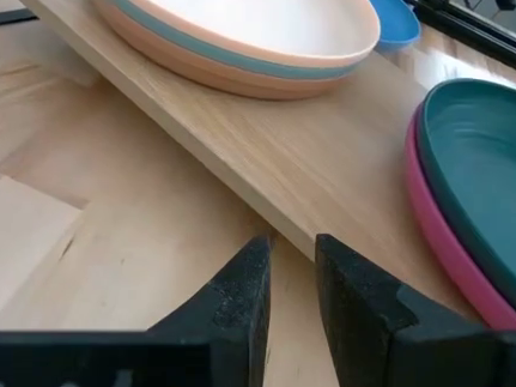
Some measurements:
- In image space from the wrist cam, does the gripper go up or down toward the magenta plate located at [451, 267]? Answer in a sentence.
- To point right at the magenta plate located at [451, 267], the image-frame shift for the gripper is down.
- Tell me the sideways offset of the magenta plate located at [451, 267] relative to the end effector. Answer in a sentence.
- Relative to the jaws, the side-to-side position of the magenta plate located at [451, 267] is 6.7 cm right.
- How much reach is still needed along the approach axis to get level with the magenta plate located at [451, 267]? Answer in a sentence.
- Along the tool axis, the magenta plate located at [451, 267] sits beyond the tool tip by 3.9 cm.
